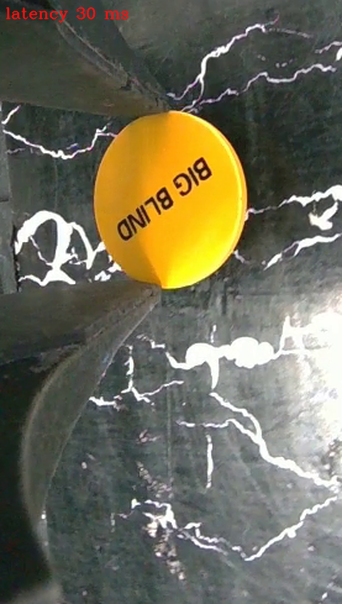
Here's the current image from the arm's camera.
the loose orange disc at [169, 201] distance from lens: 140 mm
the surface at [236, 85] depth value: 145 mm
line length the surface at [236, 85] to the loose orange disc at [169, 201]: 41 mm
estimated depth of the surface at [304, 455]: 156 mm
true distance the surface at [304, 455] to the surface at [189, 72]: 116 mm
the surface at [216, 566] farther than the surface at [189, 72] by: 26 mm
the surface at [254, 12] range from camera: 138 mm
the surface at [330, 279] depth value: 142 mm
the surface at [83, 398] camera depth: 97 mm
